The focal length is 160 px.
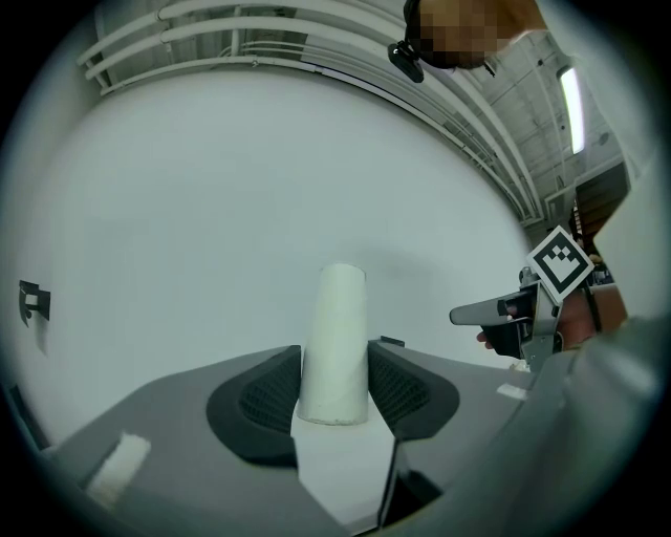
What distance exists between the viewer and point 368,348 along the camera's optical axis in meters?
0.108

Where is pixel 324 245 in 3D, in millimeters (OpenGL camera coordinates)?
(-29, 52, -388)

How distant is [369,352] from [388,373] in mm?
24

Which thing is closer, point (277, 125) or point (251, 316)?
point (251, 316)

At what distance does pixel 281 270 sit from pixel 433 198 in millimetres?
721

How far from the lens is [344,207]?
0.440 m

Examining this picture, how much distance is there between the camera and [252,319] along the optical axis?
29.6 centimetres

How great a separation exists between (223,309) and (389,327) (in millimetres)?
401

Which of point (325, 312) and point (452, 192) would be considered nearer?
point (325, 312)

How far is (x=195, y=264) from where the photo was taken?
277mm

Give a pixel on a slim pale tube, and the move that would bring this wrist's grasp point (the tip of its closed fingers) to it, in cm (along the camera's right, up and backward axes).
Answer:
[337,345], offset (-0.7, -0.1, 0.7)

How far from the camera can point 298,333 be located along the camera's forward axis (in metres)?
0.321

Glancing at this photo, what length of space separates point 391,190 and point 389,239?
8.46 inches

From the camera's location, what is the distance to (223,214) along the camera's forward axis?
32.1 cm

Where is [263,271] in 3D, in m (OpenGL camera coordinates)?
(-0.158, -0.010, -0.326)

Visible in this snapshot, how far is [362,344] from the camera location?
0.353ft

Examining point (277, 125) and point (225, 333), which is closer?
point (225, 333)

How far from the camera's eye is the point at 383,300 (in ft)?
1.346
